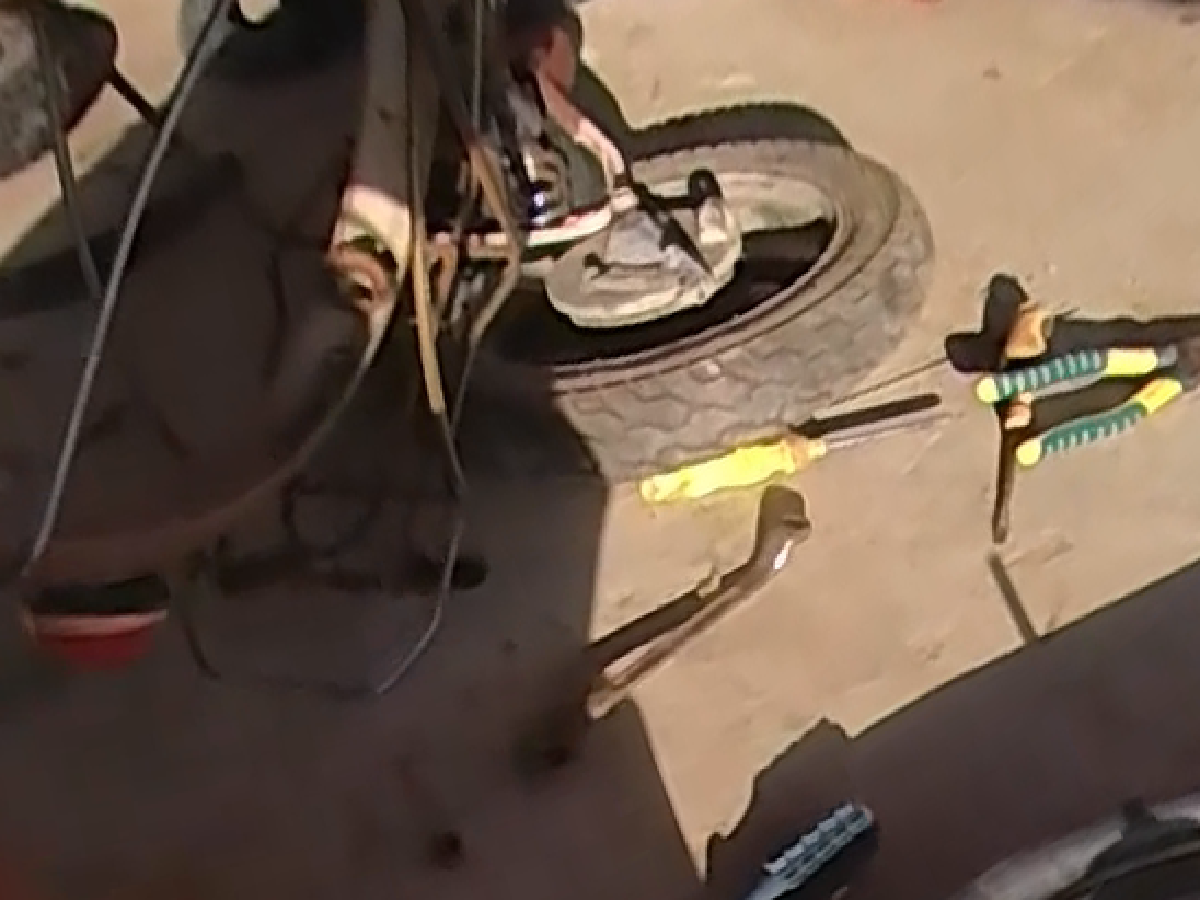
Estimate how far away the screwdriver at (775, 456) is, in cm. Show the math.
Opposite edges: (640, 494), (949, 415)
Physical size across the view ≈ 20.4 cm
Size in the image = sqrt((949 - 640)^2 + (494 - 415)^2) = 319 px
Focal length ≈ 1440 px
Distance = focal length * physical size / size in the image = 1440 * 20.4 / 319 = 92.1 cm
